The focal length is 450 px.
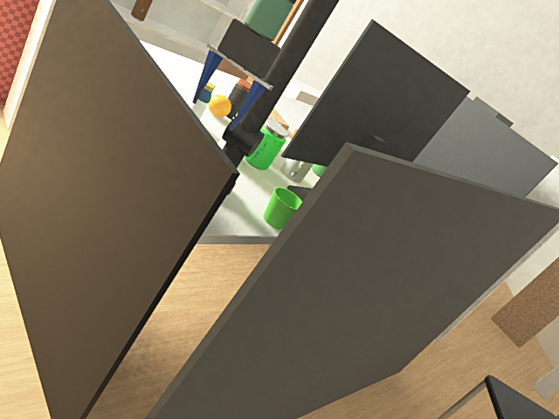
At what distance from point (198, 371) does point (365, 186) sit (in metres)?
0.513

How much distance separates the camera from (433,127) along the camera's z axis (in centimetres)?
143.6

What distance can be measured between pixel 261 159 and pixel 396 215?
538mm

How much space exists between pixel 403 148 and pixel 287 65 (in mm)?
619

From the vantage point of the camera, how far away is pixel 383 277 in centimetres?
115.2

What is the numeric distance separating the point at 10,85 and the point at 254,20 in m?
2.132

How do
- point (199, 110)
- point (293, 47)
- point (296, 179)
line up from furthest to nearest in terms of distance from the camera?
1. point (296, 179)
2. point (199, 110)
3. point (293, 47)

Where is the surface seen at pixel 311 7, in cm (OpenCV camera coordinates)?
(6.4, -40.4, 89.2)

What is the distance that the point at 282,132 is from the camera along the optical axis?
1.326m

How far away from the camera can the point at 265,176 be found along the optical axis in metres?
1.351

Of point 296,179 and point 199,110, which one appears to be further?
point 296,179

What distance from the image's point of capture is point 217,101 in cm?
146.8

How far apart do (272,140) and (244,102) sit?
23.89 inches

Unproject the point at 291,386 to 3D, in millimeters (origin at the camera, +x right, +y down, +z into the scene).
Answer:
(37, 552, 1398)

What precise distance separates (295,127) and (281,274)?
122.6 centimetres

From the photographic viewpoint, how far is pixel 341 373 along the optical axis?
1.652 meters

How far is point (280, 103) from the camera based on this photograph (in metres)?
2.121

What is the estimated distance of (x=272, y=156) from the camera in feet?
4.409

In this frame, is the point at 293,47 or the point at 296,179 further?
the point at 296,179

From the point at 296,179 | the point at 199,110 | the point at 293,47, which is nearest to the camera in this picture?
the point at 293,47

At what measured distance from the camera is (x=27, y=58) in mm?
2103

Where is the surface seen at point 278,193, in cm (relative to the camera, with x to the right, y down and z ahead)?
(-0.3, -4.2, 114.8)

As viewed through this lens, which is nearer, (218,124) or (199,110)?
(199,110)
